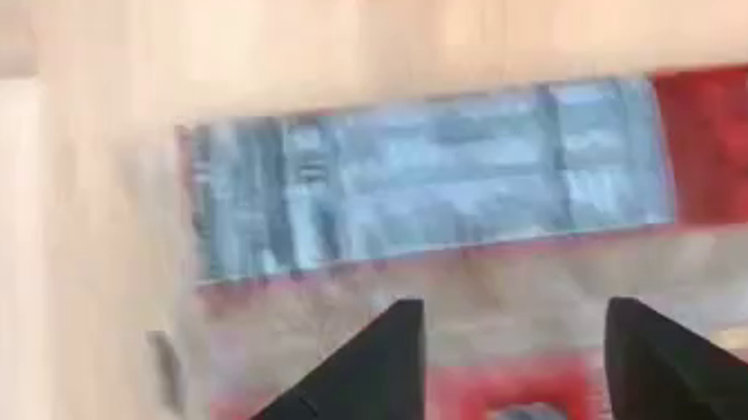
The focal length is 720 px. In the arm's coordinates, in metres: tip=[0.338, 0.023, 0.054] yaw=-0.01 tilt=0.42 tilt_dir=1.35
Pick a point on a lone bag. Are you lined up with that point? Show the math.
Lone bag: at (516, 220)
Going straight down, the gripper lands at: (467, 288)
Error right in the picture ≈ 0.013 m
Error up in the picture ≈ 0.017 m
Picture right, in the arm's axes = (cos(yaw), sin(yaw)) = (cos(-0.01), sin(-0.01)) = (1.000, -0.010)
Picture up, in the arm's axes = (-sin(yaw), cos(yaw)) = (0.010, 1.000)
Move = error right × picture right + error up × picture up = 0.013 × (1.000, -0.010) + 0.017 × (0.010, 1.000) = (0.013, 0.017) m
New position = tip + move = (0.338, 0.023) + (0.013, 0.017) = (0.351, 0.040) m
Length of the move = √(0.013² + 0.017²) = 0.021 m
Lined up (within 0.02 m)? 0.021 ≥ 0.02, so no
